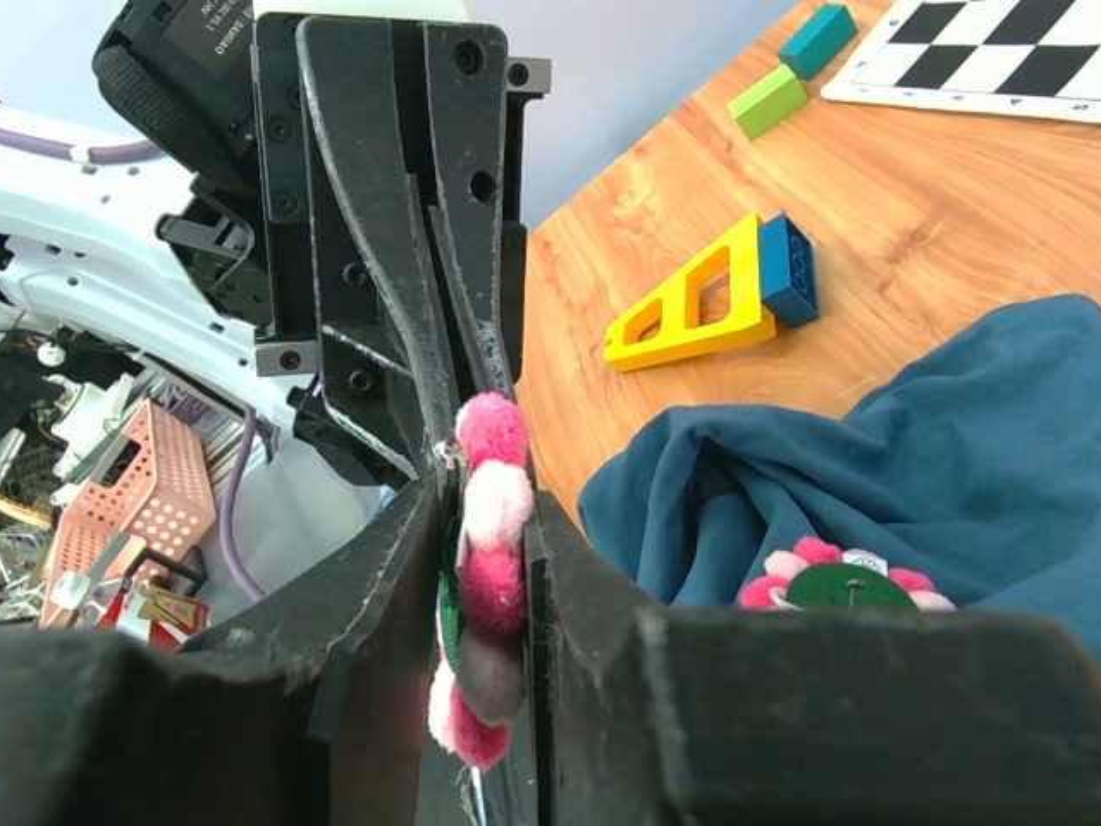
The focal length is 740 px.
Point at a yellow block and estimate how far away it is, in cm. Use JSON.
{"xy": [666, 308], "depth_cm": 48.9}
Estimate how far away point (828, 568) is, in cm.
25.0
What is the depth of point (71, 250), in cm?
38.5
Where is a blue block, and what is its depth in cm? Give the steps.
Position in the image: (788, 265)
Edges: (781, 215), (793, 327)
Span in pixels = sqrt((793 - 781)^2 + (327 - 215)^2) = 113 px
Actual span ≈ 7.0 cm
Distance from the camera = focal length * actual span / span in pixels = 740 * 7.0 / 113 = 45.8 cm
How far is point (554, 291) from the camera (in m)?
0.64
